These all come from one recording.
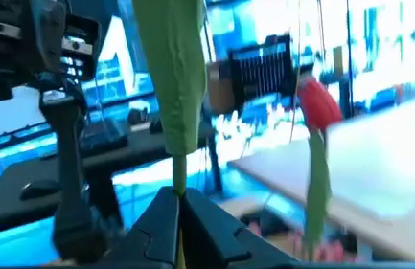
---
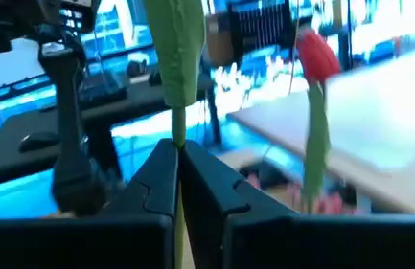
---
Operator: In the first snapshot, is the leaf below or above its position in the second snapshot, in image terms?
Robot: Below.
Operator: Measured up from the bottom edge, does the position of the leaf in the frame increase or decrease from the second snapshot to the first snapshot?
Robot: Decrease.
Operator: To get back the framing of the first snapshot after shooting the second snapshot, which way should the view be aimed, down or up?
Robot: Up.
